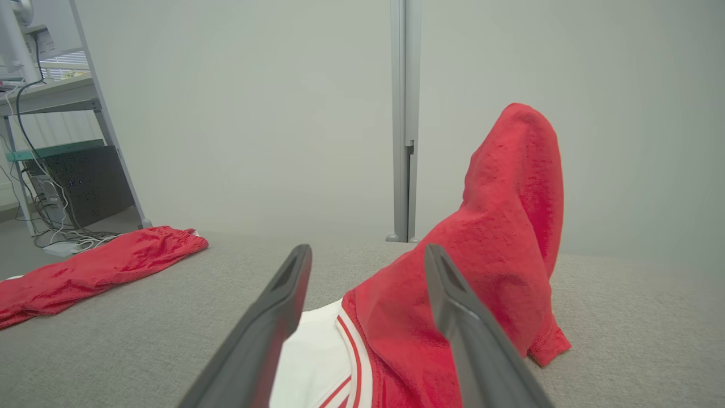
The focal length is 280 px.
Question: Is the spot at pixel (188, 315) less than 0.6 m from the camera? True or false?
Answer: true

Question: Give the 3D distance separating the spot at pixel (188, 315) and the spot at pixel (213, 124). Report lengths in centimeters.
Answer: I'd say 69.9 cm.

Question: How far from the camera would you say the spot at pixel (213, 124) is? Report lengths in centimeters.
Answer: Roughly 82.0 cm from the viewpoint.

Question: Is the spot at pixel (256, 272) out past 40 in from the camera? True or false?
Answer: false

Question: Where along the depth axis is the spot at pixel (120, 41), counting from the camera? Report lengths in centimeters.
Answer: Estimated at 79.2 cm.

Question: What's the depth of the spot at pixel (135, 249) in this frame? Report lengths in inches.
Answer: The depth is 16.8 in.

